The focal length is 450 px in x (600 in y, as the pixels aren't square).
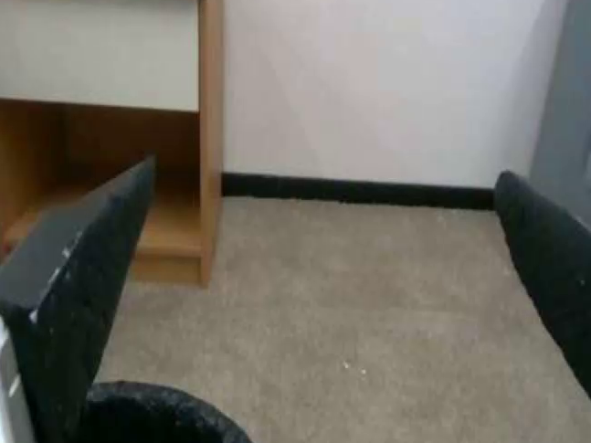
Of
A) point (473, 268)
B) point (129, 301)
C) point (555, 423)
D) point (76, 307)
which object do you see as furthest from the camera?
point (473, 268)

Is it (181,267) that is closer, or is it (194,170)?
(181,267)

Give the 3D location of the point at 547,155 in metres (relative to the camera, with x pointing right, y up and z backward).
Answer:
(0.633, 0.125, -1.112)

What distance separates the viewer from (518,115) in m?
1.140

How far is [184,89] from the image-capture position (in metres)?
0.747

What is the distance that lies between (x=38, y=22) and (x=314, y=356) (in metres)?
0.612

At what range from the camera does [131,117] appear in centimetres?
106.0

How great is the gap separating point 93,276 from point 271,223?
0.982 m

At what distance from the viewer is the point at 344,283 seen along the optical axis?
936 millimetres

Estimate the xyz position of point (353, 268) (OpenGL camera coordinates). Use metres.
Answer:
(0.128, -0.075, -0.982)

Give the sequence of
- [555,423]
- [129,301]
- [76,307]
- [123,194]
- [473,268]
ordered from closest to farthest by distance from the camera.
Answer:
[76,307], [123,194], [555,423], [129,301], [473,268]

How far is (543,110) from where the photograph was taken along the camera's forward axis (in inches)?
44.63

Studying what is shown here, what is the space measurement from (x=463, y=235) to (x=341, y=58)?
17.71 inches

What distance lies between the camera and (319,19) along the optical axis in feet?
3.401

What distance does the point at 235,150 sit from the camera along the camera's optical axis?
1132 mm

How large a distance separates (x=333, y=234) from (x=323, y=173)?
0.149 m

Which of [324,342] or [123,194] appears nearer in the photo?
[123,194]

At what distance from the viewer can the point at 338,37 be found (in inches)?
41.47

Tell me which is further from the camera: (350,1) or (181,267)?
(350,1)

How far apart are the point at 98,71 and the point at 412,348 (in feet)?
2.142

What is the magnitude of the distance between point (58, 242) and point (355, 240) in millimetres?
985

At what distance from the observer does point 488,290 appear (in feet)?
3.171

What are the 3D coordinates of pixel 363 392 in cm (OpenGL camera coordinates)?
(10.9, -20.5, -73.0)
